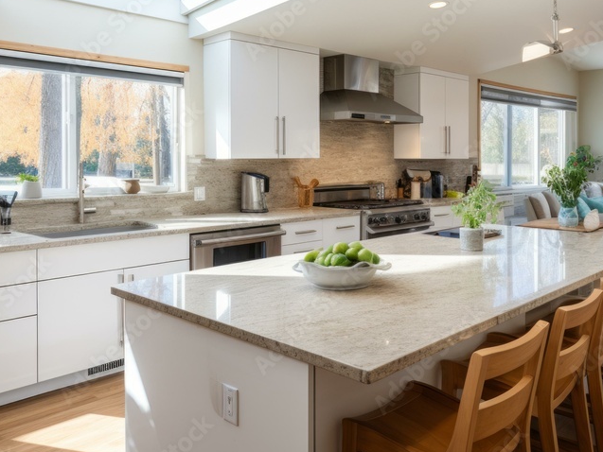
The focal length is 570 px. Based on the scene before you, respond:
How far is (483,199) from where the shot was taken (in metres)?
2.47

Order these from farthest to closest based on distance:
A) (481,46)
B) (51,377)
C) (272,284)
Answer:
(481,46) > (51,377) > (272,284)

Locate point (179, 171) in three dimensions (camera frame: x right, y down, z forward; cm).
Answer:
(-90, -41, 438)

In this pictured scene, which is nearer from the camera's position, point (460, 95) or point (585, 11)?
point (585, 11)

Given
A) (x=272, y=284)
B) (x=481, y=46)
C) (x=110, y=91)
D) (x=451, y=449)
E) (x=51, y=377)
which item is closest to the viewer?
(x=451, y=449)

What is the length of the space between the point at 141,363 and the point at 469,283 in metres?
1.16

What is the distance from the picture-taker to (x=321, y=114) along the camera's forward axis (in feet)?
16.0

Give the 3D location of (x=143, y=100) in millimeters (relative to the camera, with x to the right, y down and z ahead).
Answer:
(-1129, -907, 4210)

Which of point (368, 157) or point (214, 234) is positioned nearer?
point (214, 234)

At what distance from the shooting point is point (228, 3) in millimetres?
3914

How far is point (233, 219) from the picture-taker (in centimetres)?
404

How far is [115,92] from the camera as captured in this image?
4.07m

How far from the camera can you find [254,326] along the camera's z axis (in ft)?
5.06

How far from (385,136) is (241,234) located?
2498 mm

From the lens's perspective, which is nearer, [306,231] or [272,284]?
[272,284]

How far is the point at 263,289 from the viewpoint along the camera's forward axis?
6.48 ft

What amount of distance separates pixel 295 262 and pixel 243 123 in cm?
195

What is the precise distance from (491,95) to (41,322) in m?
5.58

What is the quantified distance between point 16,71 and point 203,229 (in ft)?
4.91

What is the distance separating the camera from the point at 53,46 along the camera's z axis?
12.0 ft

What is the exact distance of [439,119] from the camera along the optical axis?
575 centimetres

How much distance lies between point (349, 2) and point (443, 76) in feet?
7.96

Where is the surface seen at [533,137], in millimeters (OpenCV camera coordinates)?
(3327, -1267, 7903)
